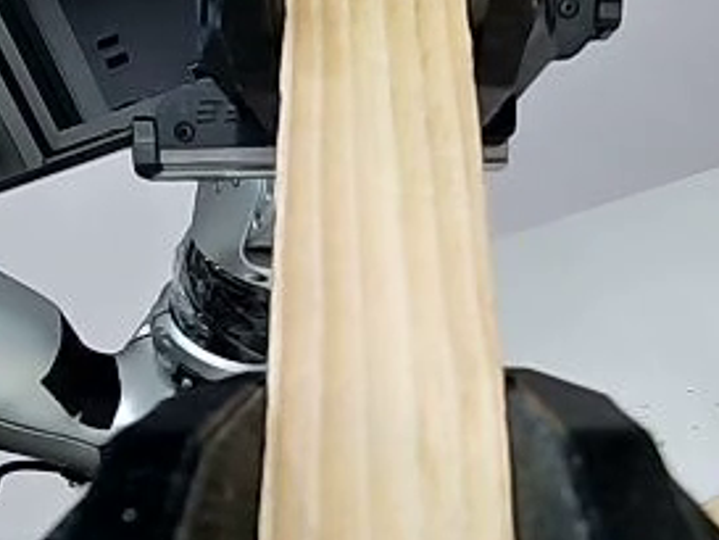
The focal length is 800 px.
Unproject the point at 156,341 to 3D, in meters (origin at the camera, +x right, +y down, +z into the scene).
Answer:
(-0.092, 0.033, 0.373)

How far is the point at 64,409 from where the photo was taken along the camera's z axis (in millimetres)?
371

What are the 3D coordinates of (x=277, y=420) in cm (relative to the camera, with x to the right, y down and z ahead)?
(-0.9, 1.7, 9.0)

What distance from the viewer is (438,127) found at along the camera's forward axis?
11.8 centimetres

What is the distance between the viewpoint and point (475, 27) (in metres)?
0.155

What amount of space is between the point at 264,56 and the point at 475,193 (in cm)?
5.6

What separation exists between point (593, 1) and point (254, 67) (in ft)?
0.371

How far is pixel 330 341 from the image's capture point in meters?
0.097

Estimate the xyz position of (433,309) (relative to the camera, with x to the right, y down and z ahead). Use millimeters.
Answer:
(9, 5, 99)

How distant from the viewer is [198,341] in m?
0.354

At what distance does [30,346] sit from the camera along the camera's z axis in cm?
36.5

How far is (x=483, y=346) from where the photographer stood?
0.314 ft

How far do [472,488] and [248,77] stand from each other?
0.095 meters

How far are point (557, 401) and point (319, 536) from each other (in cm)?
2.9

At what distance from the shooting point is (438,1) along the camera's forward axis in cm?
13.3

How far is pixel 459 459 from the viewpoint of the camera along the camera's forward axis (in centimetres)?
8.6
